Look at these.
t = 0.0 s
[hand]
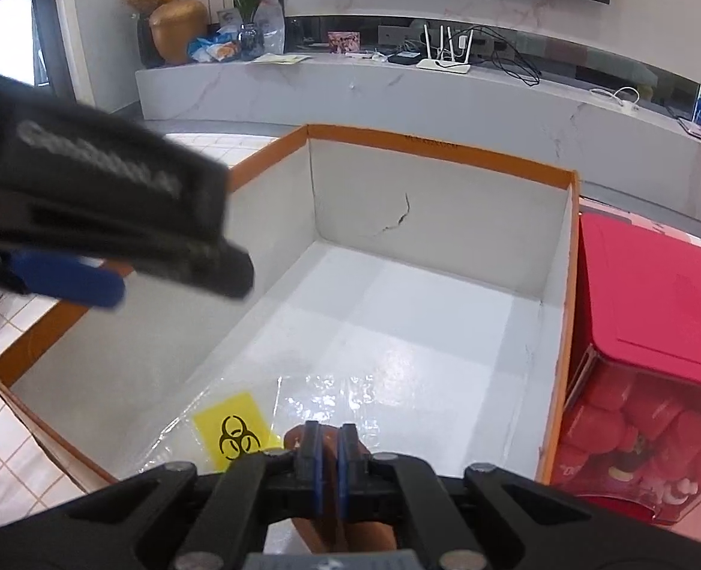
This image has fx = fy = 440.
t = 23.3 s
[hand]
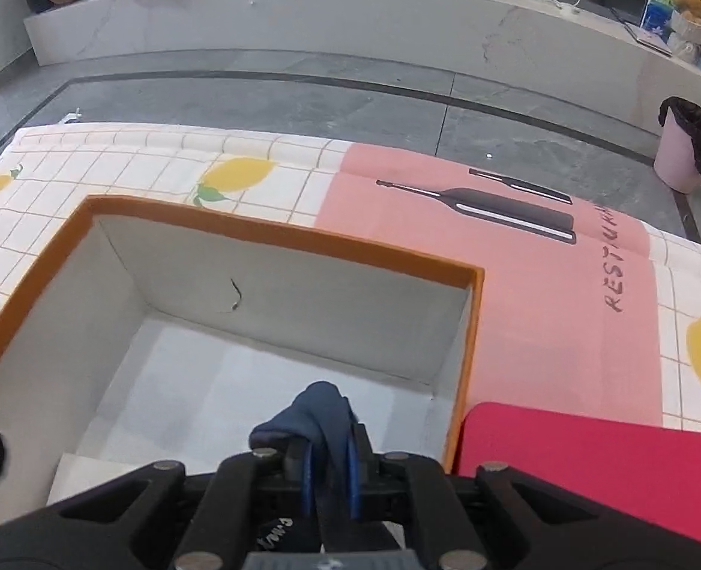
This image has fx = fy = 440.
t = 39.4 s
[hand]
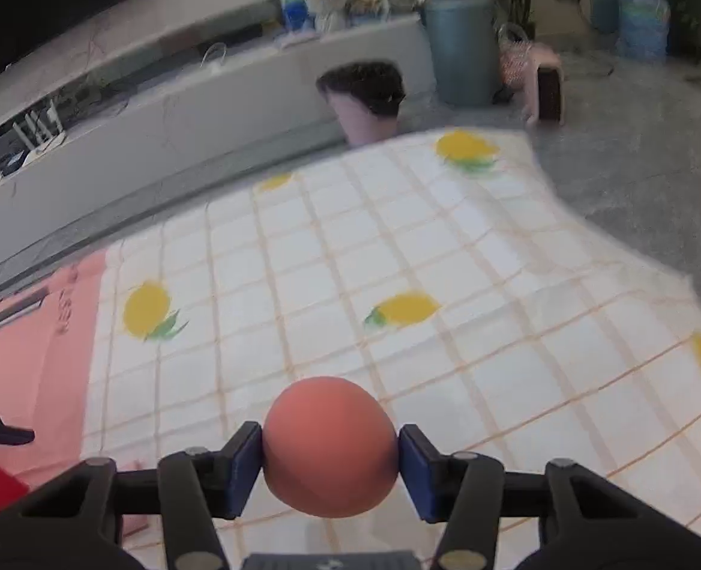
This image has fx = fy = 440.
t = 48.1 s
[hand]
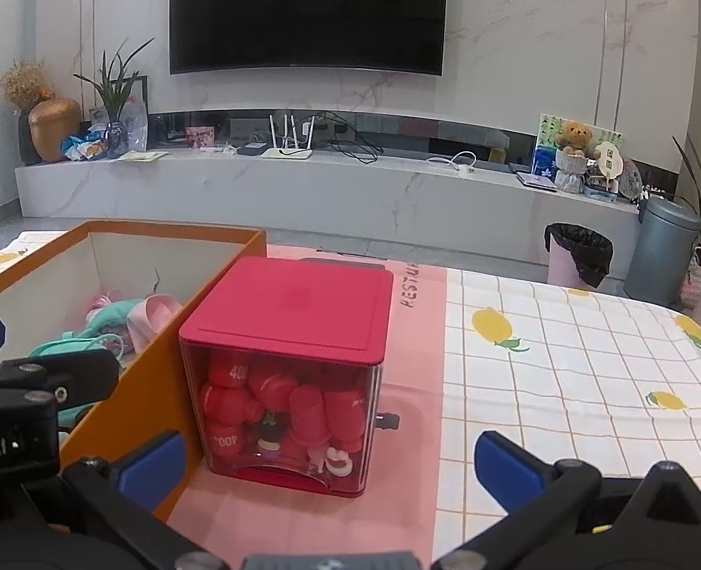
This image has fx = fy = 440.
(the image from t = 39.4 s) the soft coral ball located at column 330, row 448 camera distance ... 115 mm
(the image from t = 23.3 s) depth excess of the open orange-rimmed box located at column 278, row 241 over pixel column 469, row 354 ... 43 mm
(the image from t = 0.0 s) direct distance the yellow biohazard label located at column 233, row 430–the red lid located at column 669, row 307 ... 234 mm
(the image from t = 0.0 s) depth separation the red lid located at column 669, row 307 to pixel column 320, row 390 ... 110 mm
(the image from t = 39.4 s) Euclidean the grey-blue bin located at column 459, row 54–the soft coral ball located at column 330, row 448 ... 1523 mm
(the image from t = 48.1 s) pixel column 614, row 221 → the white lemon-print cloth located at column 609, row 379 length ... 1452 mm
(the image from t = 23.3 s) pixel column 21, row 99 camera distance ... 1505 mm
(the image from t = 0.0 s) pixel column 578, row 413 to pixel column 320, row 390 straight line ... 157 mm
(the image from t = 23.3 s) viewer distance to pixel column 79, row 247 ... 218 mm
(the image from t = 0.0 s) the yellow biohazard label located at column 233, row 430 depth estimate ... 239 mm
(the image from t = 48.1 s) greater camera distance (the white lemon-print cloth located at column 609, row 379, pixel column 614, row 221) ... Pixel column 614, row 221
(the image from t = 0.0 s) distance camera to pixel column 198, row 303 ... 284 mm
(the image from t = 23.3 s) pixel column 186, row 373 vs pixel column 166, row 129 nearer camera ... Pixel column 186, row 373
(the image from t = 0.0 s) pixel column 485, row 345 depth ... 305 mm
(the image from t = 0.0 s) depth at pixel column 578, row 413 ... 177 mm
